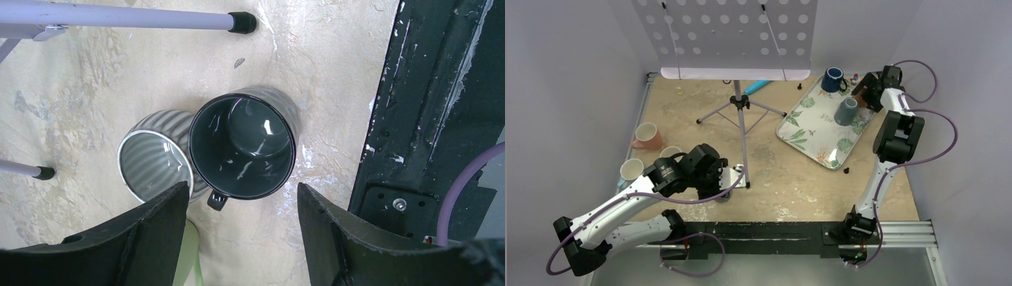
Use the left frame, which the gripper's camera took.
(1) Sideways, where's the striped grey mug located at (x=155, y=156) compared to the fingertips?
(1) right: 11.1 centimetres
(2) left: 11.1 centimetres
Solution: 2
(2) From the fingertips, how far forward (along the gripper axis) is the striped grey mug located at (x=155, y=156)?
(1) 23.7 centimetres
(2) 11.0 centimetres
Solution: 2
(3) Please estimate the fingertips' distance from the upright dark mug located at (x=243, y=146).
(1) 28.7 centimetres
(2) 14.3 centimetres
(3) 57.6 centimetres
Solution: 2
